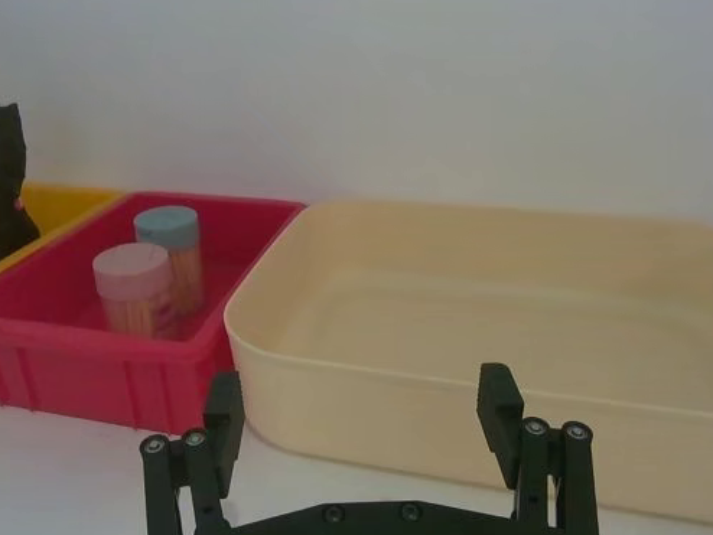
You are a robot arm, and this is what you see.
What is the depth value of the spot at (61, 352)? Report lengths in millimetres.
319 millimetres
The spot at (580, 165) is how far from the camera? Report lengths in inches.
18.5 inches
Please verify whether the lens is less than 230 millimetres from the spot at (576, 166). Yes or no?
no
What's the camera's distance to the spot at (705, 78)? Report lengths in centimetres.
42.1 centimetres
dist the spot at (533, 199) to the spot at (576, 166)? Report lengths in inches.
1.7 inches
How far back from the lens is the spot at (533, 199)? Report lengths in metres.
0.490 metres
